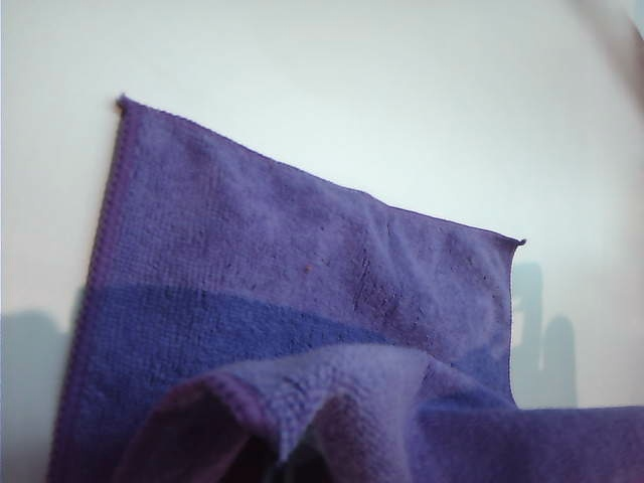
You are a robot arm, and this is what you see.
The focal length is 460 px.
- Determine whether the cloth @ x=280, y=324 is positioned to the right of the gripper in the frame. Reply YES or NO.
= NO
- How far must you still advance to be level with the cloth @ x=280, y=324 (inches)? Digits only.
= 3.5
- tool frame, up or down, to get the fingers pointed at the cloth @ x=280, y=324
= down
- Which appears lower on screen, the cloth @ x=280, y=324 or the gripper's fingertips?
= the gripper's fingertips
